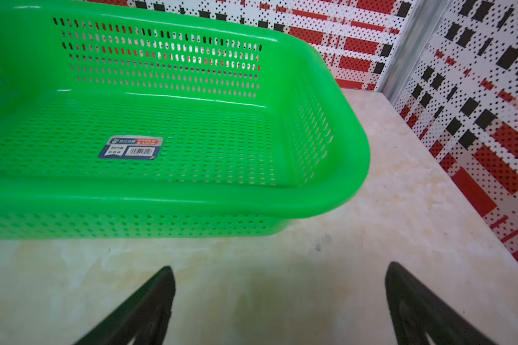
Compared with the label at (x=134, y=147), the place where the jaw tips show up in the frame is lower.
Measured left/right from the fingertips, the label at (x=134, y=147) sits 15 centimetres to the left.
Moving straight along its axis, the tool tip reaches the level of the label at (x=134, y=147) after 15 centimetres.
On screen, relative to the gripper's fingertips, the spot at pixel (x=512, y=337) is lower.
